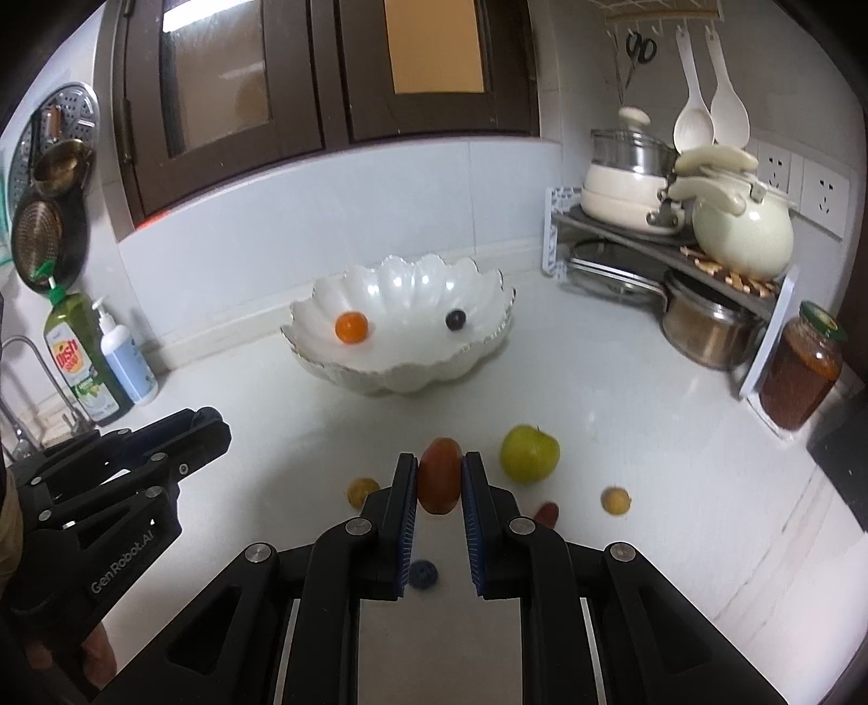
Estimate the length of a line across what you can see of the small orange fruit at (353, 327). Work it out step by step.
True size ≈ 4.5 cm
Edges: (334, 327), (368, 327)
Size in the image = 368 - 334 = 34 px
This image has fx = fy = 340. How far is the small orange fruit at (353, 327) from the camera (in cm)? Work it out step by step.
Distance from the camera = focal length · true size / size in the image = 340 · 4.5 / 34 = 45.0 cm
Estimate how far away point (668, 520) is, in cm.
21.4
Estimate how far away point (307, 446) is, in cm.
31.7
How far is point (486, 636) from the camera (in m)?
0.171
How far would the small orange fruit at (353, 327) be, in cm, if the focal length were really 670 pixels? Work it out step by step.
Distance from the camera = focal length · true size / size in the image = 670 · 4.5 / 34 = 88.7 cm
